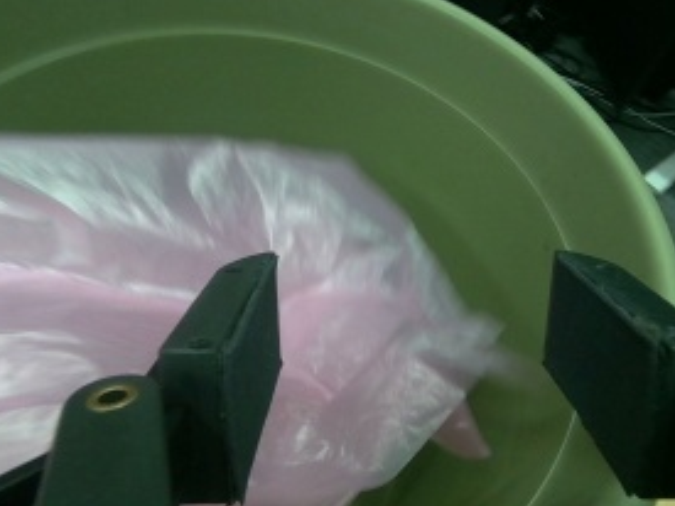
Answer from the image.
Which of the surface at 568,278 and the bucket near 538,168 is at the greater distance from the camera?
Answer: The bucket near 538,168.
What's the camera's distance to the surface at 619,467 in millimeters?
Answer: 81 mm.
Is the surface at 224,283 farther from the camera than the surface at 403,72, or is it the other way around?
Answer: The surface at 403,72.
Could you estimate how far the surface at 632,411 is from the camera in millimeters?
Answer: 77 mm.
